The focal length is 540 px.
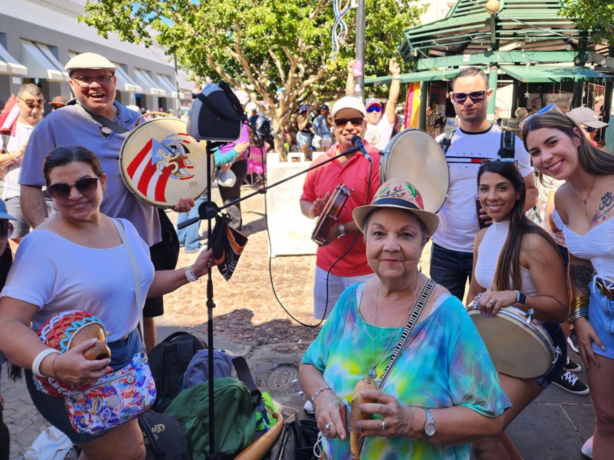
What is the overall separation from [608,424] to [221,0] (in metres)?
12.4

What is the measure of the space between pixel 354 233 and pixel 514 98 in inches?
494

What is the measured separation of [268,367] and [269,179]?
10.8ft

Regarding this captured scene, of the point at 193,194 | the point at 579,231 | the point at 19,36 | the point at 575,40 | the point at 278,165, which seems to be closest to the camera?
the point at 579,231

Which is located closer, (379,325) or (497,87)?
(379,325)

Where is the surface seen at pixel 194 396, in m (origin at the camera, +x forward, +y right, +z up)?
(2.98, -0.62, -0.92)

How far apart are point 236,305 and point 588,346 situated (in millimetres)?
3963

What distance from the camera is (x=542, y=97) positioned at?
13359 millimetres

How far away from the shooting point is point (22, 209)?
3.30 m

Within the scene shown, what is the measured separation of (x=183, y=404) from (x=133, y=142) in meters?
1.56

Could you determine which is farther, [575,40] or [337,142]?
[575,40]

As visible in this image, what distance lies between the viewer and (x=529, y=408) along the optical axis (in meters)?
3.67

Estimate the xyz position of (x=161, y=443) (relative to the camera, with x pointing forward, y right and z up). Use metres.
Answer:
(2.59, -0.70, -1.03)

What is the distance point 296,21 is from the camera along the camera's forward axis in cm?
1181

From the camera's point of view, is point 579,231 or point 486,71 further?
point 486,71

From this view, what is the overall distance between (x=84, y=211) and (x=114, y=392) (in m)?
0.79

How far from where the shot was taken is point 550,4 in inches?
474

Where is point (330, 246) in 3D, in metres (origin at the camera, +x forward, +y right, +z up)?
(3.74, 0.16, -0.12)

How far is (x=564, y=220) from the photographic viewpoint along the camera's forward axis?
106 inches

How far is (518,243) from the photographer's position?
8.46 feet

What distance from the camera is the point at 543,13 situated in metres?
11.8

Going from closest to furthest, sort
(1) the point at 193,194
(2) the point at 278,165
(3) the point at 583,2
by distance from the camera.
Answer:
(1) the point at 193,194
(2) the point at 278,165
(3) the point at 583,2

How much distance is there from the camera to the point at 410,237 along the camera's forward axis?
1933 millimetres
